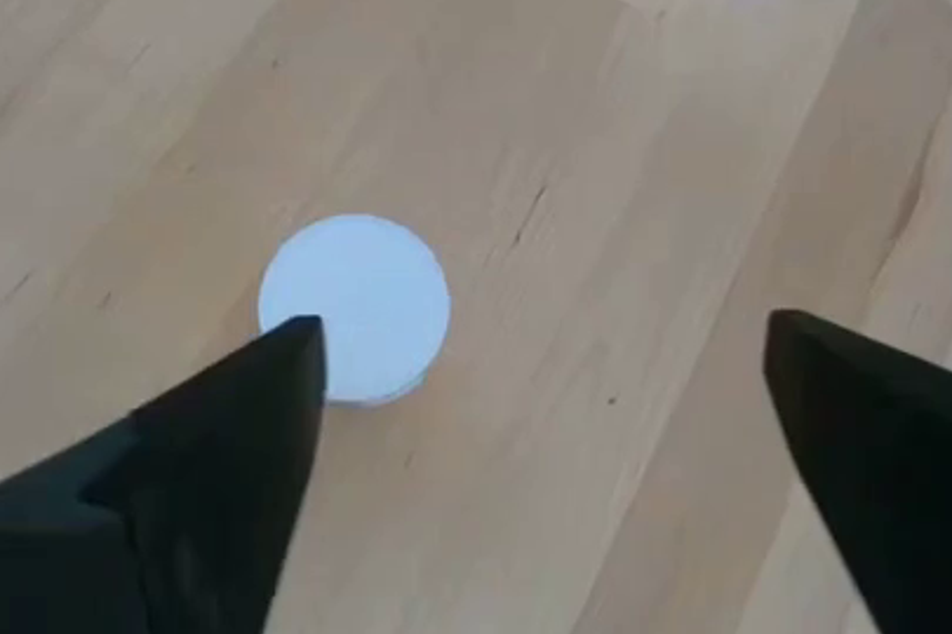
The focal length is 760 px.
[INFO] the cap offset left or right (cm; use signs: + is right): -4.1
[INFO] the cap depth (from camera) (cm): 17.9
